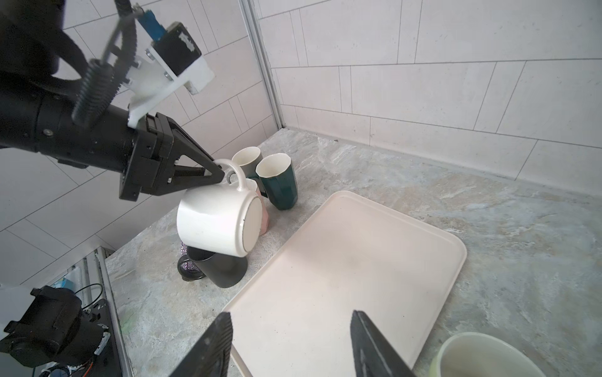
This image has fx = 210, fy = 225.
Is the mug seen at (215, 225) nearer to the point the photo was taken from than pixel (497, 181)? Yes
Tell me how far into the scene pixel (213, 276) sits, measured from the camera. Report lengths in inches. 15.5 in
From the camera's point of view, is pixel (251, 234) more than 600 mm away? No
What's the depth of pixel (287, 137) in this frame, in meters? 0.794 m
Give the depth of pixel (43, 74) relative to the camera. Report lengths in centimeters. 15.6 cm
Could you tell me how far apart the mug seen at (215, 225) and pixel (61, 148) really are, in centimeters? 14.0 cm
